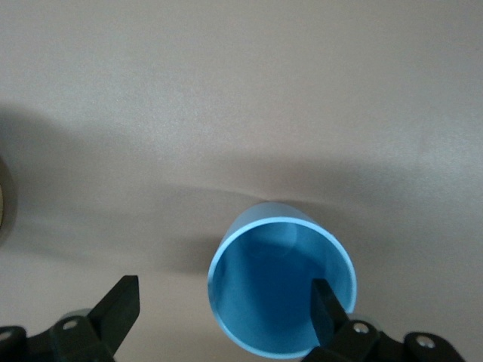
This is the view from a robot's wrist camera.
### Along the line the hand is pointing, how far ahead of the fingertips does the blue cup at (281,289) lie in centimetres? No need to be exact.
5

### Please report the left/right offset of the blue cup at (281,289) from the gripper. (Unit: centimetres) No need to be exact. Use signs: + is left.
-4

